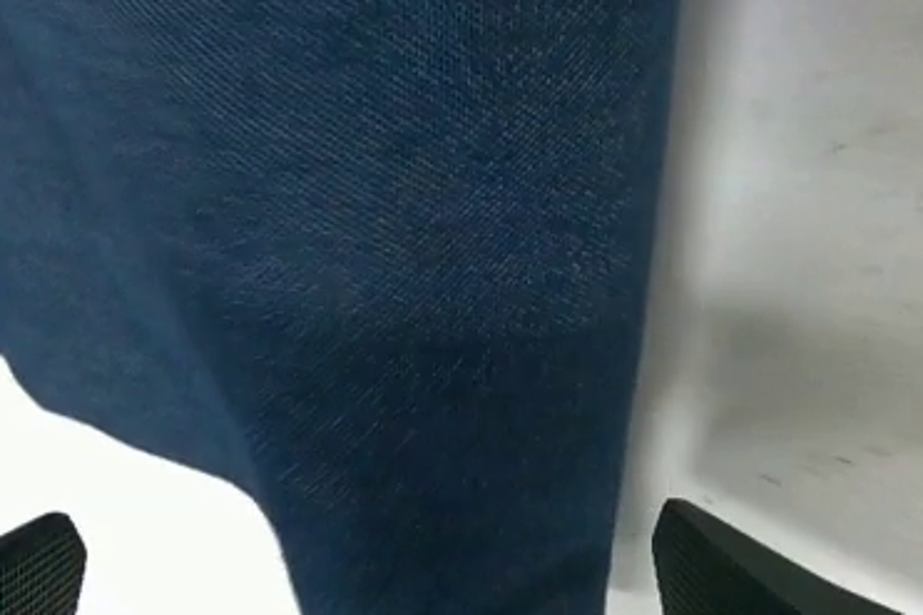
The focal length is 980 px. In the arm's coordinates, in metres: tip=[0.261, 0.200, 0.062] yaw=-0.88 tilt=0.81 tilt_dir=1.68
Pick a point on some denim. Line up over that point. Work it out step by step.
Denim: pixel (329, 51)
Where the gripper would land: (525, 426)
Offset right in the picture ≈ -0.009 m
Offset up in the picture ≈ 0.067 m
Picture right, in the arm's axes = (cos(yaw), sin(yaw)) = (cos(-0.88), sin(-0.88)) = (0.637, -0.771)
Picture up, in the arm's axes = (-sin(yaw), cos(yaw)) = (0.771, 0.637)
Move = offset right × picture right + offset up × picture up = -0.009 × (0.637, -0.771) + 0.067 × (0.771, 0.637) = (0.046, 0.050) m
Target = tip + move = (0.261, 0.200) + (0.046, 0.050) = (0.307, 0.250) m
Length of the move = √(0.046² + 0.050²) = 0.068 m
Already lined up (within 0.02 m)? 0.068 ≥ 0.02, so no
